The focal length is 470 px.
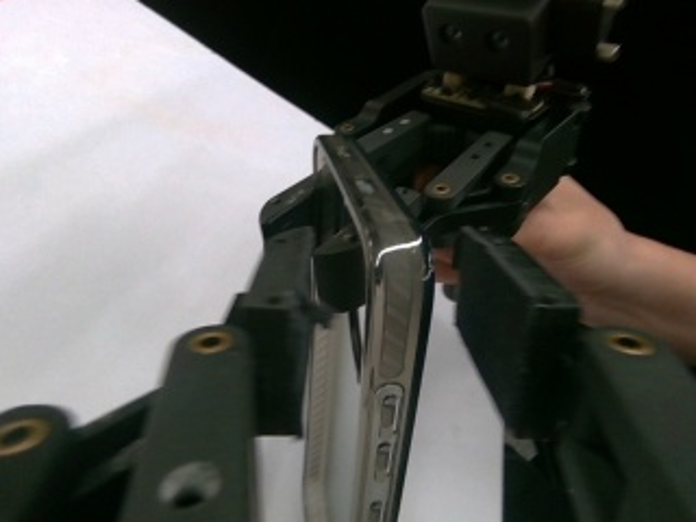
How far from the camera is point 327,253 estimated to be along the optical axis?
12.2 cm

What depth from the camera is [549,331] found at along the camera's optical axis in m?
0.07

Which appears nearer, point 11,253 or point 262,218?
point 262,218

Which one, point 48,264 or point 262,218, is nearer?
point 262,218

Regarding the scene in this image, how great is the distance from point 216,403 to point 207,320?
0.23 m

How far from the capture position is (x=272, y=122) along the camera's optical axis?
44.2 centimetres

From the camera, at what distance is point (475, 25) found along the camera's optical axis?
16.9 centimetres

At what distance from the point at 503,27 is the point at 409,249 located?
0.422ft

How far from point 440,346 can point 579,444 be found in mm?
292

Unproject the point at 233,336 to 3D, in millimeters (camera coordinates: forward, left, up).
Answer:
(73, 18, -12)

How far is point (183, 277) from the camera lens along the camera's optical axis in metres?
0.29

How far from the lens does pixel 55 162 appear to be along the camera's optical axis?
292 millimetres

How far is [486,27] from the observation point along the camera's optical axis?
0.17 m

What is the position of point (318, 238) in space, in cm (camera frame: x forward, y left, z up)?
(15.5, 1.0, 0.7)

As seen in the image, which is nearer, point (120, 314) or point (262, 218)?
point (262, 218)

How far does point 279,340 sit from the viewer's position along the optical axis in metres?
0.08

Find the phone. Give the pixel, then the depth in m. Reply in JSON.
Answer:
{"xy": [390, 359], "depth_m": 0.079}

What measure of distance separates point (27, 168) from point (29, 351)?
0.407 ft
